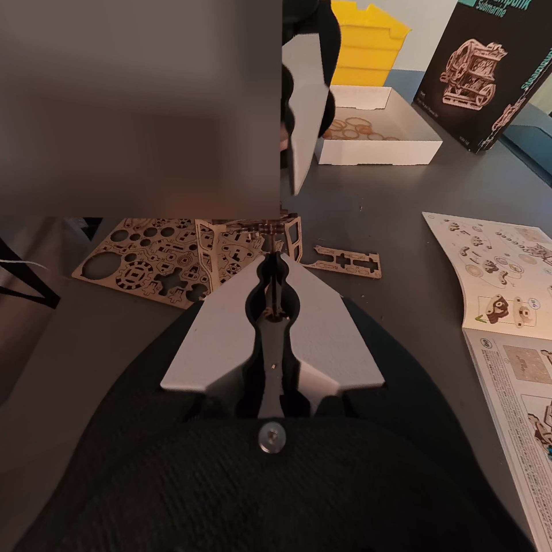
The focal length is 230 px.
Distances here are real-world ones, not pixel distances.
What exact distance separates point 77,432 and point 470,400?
0.868 feet

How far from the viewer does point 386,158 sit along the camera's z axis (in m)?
0.324

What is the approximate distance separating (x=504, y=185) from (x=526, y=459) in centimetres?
34.1

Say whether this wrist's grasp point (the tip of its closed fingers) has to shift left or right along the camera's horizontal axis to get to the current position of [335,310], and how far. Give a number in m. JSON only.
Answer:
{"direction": "right", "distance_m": 0.025}

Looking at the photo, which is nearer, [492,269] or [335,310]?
[335,310]

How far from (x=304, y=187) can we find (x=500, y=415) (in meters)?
0.276

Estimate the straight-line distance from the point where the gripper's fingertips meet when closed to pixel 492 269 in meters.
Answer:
0.215

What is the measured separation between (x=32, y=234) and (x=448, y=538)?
340mm

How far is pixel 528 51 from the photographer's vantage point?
11.17 inches

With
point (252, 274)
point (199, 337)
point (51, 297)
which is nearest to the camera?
point (199, 337)

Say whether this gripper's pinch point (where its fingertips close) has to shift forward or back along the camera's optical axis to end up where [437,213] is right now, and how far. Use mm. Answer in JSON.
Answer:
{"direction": "forward", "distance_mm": 129}

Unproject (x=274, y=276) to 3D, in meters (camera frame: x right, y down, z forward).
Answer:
(-0.001, 0.000, 0.132)

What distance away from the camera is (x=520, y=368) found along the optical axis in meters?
0.181

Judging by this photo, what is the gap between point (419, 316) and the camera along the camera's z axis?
0.203m

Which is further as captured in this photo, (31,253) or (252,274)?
(31,253)

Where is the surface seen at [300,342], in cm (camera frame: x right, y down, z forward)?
(0.8, 2.2, 7.7)

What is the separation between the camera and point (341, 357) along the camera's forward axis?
0.072 meters

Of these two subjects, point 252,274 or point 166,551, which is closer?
point 166,551

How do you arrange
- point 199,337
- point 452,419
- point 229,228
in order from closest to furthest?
point 452,419 → point 199,337 → point 229,228

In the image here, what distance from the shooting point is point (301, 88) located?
0.133m

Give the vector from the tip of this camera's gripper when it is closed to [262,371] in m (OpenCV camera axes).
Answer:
(-0.008, 0.083, 0.015)

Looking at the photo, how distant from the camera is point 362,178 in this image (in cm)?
31.3

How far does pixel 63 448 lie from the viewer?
13.8 centimetres

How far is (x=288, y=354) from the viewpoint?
7.5 cm

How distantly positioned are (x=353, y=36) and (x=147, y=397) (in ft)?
1.726

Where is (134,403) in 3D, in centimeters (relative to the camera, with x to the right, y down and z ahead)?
(-3.7, 3.3, 6.0)

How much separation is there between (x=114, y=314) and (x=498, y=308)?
32.0 centimetres
